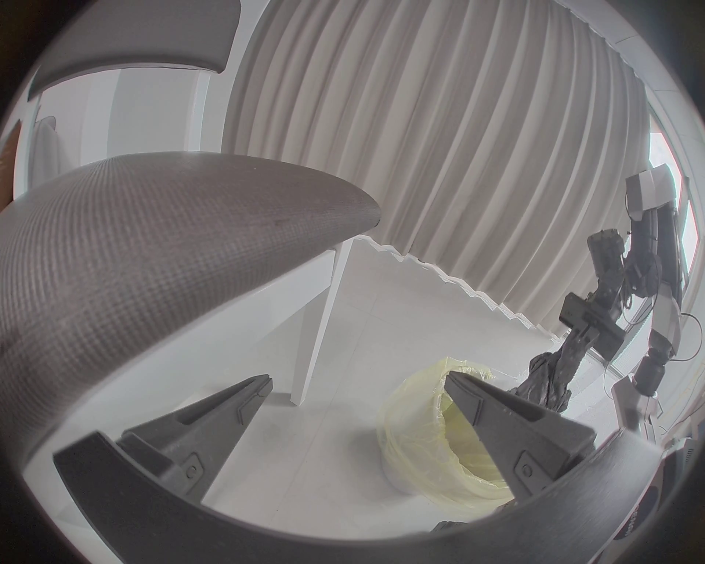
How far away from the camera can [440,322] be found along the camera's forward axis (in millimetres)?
799

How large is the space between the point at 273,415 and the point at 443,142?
140.2 cm

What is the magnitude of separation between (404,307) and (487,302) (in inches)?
26.90

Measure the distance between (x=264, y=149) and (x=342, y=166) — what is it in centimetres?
68.6

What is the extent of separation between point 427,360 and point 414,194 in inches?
38.83

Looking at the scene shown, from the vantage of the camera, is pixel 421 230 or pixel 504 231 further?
pixel 421 230

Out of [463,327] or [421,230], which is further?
[421,230]

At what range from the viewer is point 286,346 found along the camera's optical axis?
51.4cm

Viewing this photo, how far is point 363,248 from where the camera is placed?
1.203 meters

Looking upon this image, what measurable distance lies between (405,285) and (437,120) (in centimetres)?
97.8

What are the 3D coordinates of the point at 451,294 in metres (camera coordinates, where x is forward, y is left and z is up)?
(1.037, -0.576, -0.073)

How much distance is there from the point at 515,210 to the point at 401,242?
0.738 metres

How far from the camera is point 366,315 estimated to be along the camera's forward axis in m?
0.711

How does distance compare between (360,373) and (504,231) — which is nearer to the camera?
(360,373)

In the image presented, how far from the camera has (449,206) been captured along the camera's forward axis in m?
1.030

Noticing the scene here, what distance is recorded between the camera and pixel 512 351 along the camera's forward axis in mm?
739

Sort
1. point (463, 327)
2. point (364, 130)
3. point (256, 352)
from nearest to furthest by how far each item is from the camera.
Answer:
point (256, 352)
point (463, 327)
point (364, 130)

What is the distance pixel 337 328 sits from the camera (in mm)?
627

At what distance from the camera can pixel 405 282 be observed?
1.000m

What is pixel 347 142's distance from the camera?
3.400 ft

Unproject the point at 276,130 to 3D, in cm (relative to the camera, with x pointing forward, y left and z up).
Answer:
(112.4, 56.7, 113.4)

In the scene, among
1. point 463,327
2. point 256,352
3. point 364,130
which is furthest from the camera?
point 364,130

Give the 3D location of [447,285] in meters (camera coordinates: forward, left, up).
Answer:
(1.120, -0.593, -0.021)
